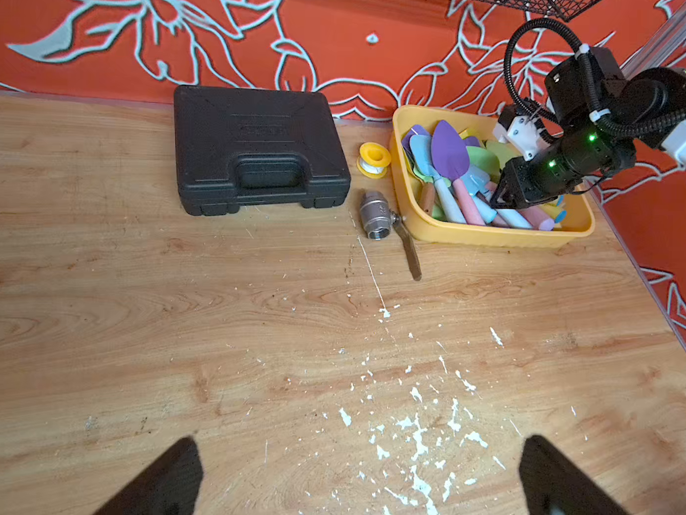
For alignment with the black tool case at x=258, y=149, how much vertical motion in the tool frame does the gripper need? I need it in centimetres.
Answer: Up by 1.2cm
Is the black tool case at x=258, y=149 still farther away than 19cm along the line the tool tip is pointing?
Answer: Yes
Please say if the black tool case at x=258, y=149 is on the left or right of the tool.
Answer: Left
